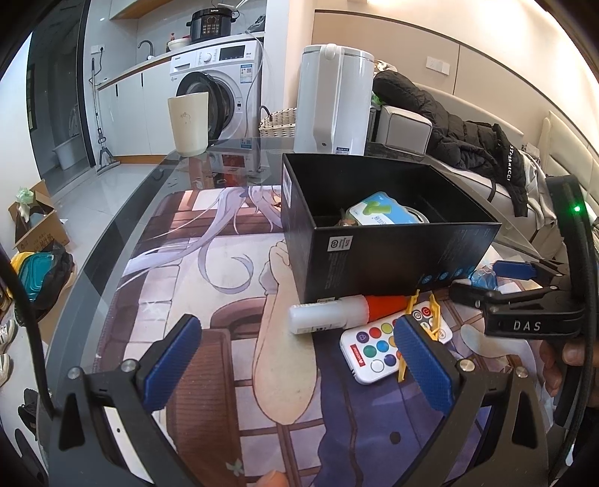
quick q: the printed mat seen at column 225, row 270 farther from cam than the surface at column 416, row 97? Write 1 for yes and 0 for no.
0
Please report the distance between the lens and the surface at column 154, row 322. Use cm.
13.8 cm
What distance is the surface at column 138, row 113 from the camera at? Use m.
1.244 m
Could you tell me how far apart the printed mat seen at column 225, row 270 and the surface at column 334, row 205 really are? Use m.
0.128 m
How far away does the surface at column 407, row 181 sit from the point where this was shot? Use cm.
23.3 cm
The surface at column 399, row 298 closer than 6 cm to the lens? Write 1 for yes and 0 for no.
0
